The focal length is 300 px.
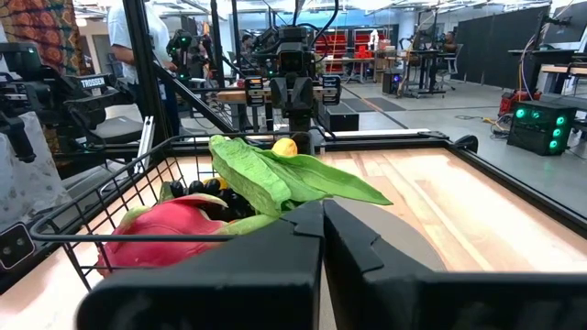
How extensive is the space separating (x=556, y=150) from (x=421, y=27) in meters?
2.946

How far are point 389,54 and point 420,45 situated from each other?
21.19 inches

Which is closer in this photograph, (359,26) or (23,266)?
(23,266)

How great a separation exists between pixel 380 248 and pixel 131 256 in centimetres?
23.4

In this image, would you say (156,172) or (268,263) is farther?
(156,172)

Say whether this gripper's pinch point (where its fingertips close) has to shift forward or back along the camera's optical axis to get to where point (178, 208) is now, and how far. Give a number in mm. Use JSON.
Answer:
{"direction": "forward", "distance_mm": 151}

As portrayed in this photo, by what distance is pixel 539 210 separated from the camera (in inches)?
17.84

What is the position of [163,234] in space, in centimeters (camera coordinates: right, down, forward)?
(-10.6, 5.6, 23.9)

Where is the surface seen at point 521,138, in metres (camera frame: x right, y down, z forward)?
(2.522, -0.291, 3.260)

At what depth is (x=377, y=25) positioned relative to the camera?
512.5 centimetres

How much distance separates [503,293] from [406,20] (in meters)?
5.990

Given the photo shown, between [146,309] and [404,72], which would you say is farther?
[404,72]

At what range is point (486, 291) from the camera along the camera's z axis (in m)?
0.034

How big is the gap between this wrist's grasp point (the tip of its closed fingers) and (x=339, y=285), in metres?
0.033

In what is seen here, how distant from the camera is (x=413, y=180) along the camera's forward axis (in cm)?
58.1

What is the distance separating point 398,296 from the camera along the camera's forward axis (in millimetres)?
46

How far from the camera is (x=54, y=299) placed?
315mm

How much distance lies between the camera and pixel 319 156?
0.740 meters

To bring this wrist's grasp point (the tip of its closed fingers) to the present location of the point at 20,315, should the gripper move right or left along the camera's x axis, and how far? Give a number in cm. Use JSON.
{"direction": "left", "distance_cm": 28.5}

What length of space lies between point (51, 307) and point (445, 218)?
501 millimetres

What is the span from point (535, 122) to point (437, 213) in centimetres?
359.7

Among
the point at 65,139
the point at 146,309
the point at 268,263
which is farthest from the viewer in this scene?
the point at 65,139

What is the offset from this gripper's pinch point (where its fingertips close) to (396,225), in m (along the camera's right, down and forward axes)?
(0.135, 0.067, 0.312)

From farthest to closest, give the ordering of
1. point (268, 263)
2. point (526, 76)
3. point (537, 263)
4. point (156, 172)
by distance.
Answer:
1. point (526, 76)
2. point (156, 172)
3. point (537, 263)
4. point (268, 263)

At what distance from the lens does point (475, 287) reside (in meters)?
0.035

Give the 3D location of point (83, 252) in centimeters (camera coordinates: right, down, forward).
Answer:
(-27.1, 11.3, 37.8)

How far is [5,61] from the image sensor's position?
0.750 metres
